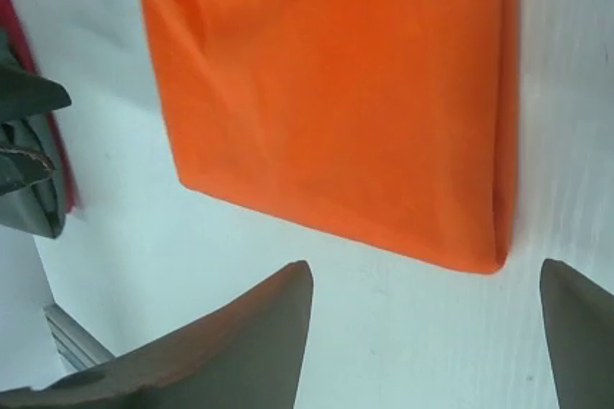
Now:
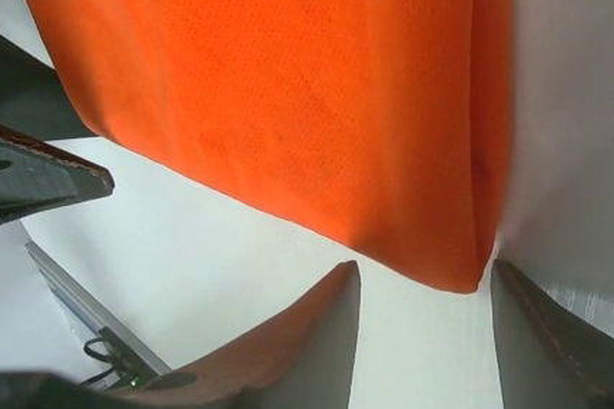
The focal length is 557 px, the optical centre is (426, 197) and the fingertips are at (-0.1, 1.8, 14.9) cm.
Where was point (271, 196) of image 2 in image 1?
[345, 222]
